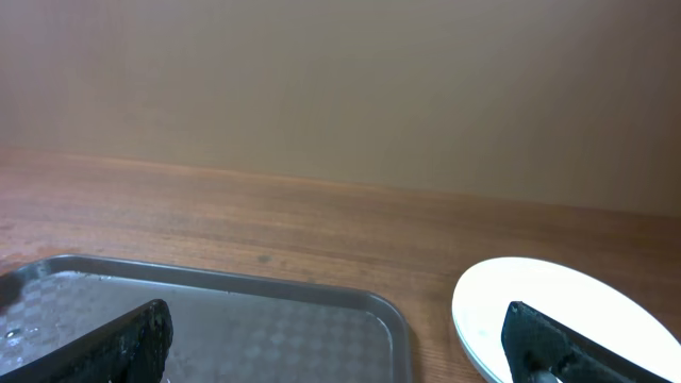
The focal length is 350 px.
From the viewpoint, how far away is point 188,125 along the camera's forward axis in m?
0.636

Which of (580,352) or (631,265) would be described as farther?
(631,265)

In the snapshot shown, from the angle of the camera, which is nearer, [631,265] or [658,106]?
[631,265]

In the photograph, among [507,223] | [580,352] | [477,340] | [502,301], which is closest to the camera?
[580,352]

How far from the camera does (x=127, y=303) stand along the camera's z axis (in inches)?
13.30

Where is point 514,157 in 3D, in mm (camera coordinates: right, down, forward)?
(295, -54, 574)

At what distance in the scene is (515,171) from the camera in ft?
1.917

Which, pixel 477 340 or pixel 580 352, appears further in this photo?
pixel 477 340

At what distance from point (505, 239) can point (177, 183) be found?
53.4cm

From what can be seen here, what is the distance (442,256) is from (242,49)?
0.445 meters

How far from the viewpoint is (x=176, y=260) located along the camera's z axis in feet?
1.341

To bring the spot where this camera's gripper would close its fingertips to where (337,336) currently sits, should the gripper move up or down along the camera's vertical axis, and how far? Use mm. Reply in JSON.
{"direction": "down", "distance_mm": 100}

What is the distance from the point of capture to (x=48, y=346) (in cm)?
29.1

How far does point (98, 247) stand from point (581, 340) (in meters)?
0.497

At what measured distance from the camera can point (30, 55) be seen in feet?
2.044

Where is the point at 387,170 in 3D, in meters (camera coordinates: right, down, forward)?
(0.090, -0.035, 0.617)

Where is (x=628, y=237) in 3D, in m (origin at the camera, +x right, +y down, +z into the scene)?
(0.433, 0.071, 0.509)

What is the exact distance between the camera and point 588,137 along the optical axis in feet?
1.781

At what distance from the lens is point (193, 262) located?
40.6 centimetres

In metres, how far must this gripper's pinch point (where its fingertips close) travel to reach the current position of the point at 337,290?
0.271

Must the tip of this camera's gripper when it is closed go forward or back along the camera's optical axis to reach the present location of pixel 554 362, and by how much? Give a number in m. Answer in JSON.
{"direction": "back", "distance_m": 0.022}

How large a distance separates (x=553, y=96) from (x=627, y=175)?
18.8 cm

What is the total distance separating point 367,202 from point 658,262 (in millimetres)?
400

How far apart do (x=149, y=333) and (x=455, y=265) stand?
396 mm

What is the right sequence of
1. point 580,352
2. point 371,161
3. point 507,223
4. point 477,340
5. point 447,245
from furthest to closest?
point 371,161 → point 507,223 → point 447,245 → point 477,340 → point 580,352

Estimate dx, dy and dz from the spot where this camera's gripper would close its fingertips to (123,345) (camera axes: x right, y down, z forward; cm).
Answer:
(-4.6, -0.1, -2.1)

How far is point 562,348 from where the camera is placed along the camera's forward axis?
70 mm
